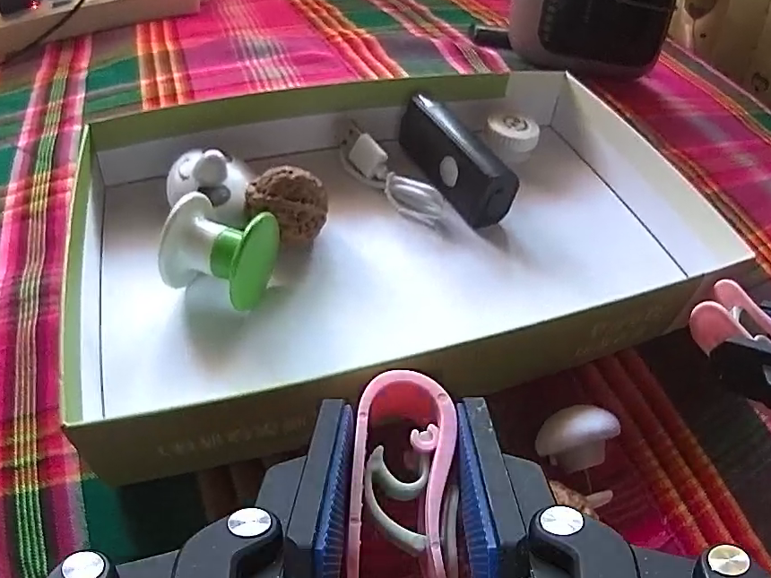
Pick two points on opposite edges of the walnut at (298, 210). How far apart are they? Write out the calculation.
Real size ~ 3.1 cm
Opposite edges: (255, 177), (322, 229)
Size in the image = sqrt((322 - 255)**2 + (229 - 177)**2) = 85 px
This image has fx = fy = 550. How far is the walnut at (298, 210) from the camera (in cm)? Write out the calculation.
Depth = focal length * real size / size in the image = 550 * 3.1 / 85 = 20.1 cm
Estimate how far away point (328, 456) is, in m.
0.094
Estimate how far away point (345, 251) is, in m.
0.211
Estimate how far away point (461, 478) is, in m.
0.099
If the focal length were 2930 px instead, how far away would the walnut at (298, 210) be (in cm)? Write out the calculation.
Depth = focal length * real size / size in the image = 2930 * 3.1 / 85 = 106.9 cm
